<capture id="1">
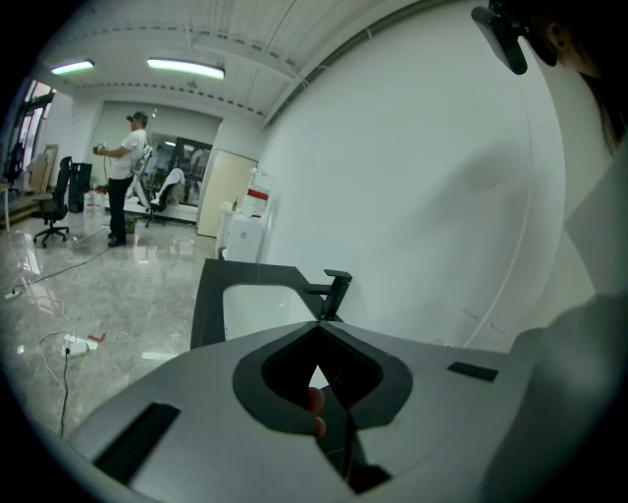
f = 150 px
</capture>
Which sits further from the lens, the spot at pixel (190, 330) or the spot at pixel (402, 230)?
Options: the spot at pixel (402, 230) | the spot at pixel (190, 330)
the spot at pixel (190, 330)

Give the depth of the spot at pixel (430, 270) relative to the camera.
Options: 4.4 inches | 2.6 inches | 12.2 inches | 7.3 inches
12.2 inches

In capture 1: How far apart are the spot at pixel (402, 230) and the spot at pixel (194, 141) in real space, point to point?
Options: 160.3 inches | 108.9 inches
160.3 inches

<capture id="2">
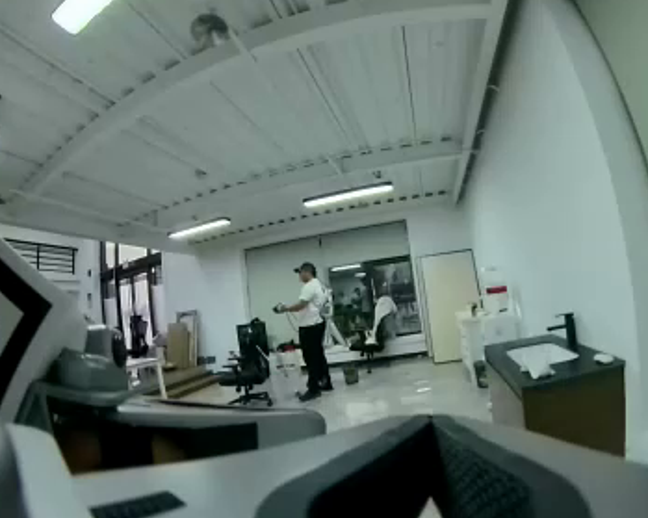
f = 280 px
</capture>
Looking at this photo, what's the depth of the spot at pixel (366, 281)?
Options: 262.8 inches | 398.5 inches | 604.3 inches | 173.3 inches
173.3 inches

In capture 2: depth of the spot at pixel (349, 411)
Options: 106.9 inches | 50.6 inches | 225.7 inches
106.9 inches

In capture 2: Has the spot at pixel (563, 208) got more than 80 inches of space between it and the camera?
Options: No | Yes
No

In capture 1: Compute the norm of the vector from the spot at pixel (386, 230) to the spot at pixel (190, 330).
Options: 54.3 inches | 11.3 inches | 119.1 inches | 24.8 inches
54.3 inches

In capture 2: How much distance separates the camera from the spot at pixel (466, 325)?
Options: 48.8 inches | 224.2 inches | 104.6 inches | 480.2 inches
104.6 inches

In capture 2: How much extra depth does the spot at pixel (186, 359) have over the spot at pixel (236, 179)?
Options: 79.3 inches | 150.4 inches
79.3 inches

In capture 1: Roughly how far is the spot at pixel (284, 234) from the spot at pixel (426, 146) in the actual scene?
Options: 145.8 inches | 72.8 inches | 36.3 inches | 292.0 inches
36.3 inches

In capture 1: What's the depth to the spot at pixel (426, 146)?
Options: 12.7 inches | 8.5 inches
12.7 inches

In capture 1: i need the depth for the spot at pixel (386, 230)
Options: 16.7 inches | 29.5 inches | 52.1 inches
16.7 inches

